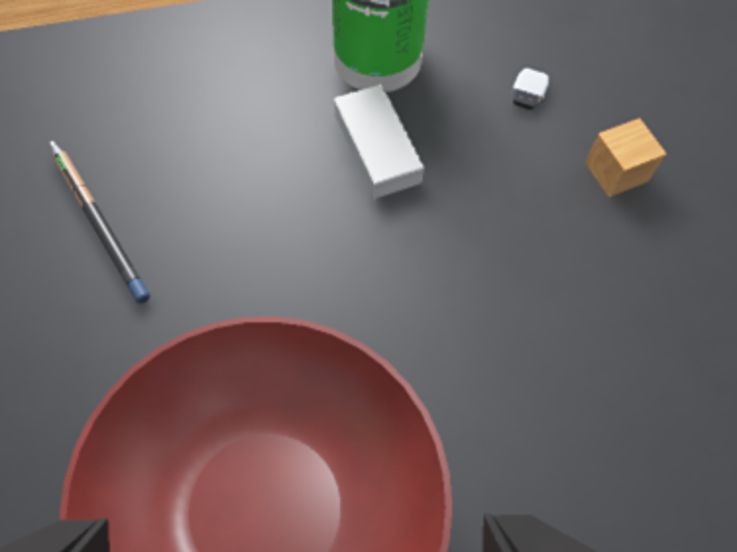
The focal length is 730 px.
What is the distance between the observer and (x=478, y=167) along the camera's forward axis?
46.6cm

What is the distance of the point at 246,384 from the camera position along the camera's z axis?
381mm

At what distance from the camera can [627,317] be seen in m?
0.420

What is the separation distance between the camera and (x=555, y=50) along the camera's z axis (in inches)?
20.14

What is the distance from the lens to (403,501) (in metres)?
0.350

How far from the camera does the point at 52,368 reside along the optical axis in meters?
0.397

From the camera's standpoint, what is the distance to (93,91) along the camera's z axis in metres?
0.488

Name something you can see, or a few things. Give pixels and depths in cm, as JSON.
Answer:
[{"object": "bowl", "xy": [260, 513], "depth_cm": 36.0}, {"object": "plug", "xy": [529, 89], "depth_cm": 48.5}, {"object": "pen", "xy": [101, 226], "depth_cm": 43.0}, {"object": "block", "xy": [378, 142], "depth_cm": 45.1}, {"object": "cube", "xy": [623, 158], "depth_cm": 43.6}]

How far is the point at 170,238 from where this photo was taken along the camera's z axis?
0.437 metres
